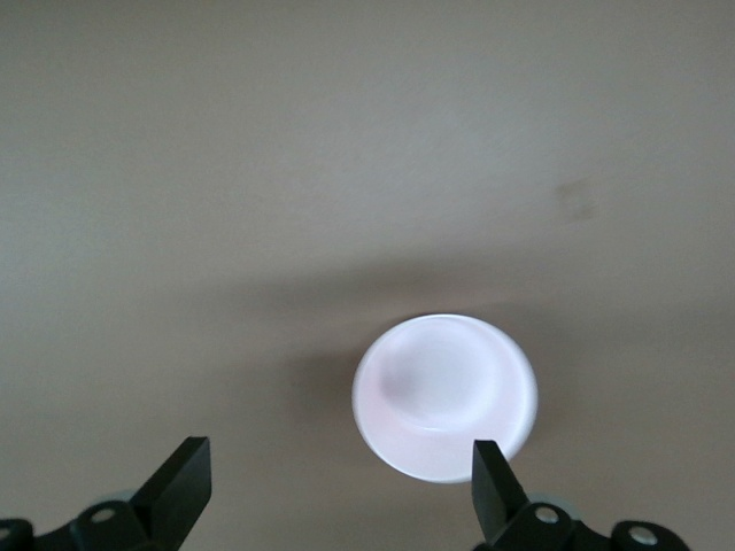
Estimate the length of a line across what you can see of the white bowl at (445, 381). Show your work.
Actual span: about 12.6 cm
Edges: (364, 437), (524, 355)
Apparent span = sqrt((524 - 364)^2 + (437 - 355)^2) = 180 px
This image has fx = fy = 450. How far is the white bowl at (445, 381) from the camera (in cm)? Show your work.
Distance = focal length * actual span / apparent span = 450 * 12.6 / 180 = 31.5 cm
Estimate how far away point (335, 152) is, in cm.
32.2
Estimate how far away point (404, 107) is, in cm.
31.5
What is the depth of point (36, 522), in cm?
37.5
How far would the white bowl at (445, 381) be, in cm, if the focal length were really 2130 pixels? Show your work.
Distance = focal length * actual span / apparent span = 2130 * 12.6 / 180 = 149.1 cm
